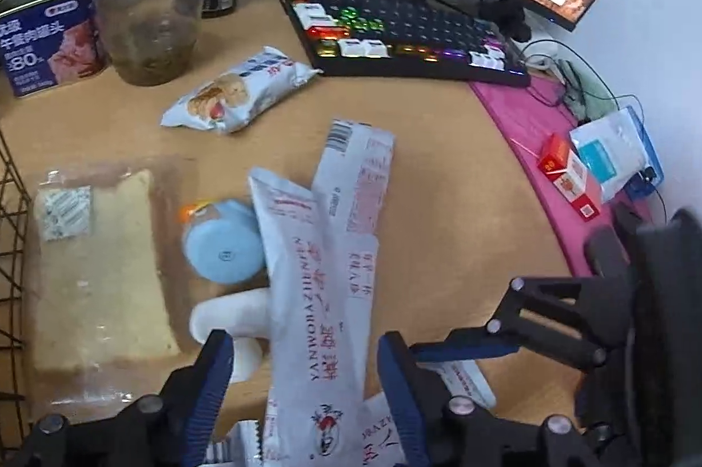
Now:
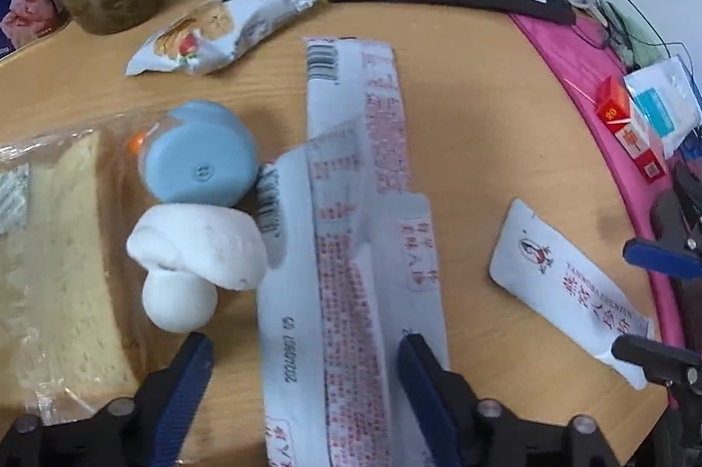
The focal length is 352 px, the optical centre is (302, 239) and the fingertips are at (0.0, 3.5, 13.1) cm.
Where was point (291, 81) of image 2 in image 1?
[292, 146]
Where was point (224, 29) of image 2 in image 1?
[242, 100]
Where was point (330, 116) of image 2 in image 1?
[330, 176]
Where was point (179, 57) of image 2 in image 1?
[209, 119]
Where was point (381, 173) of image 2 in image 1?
[353, 222]
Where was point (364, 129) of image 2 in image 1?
[351, 191]
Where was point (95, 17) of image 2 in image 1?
[136, 72]
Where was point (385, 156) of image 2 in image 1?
[360, 211]
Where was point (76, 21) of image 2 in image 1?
[116, 69]
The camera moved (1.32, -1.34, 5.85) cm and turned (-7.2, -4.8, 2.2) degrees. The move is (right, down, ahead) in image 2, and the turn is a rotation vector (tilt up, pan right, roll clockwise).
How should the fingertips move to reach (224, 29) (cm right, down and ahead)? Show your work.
Same point in image 1: (242, 100)
Lens distortion: too large to triangulate
Estimated depth: about 14.7 cm
Right of the camera: about -3.8 cm
Down from the camera: about -10.3 cm
Offset = (right, down, depth) - fingertips = (-3.8, -10.3, 14.7) - (0.0, 3.5, 13.1) = (-3.8, -13.8, 1.6) cm
Between the fingers? no
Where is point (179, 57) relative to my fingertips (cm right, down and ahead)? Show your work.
Same point in image 1: (209, 119)
Lens distortion: too large to triangulate
Estimated depth: about 14.1 cm
Right of the camera: about -5.7 cm
Down from the camera: about -8.5 cm
Offset = (right, down, depth) - fingertips = (-5.7, -8.5, 14.1) - (0.0, 3.5, 13.1) = (-5.7, -12.0, 1.0) cm
Between the fingers? no
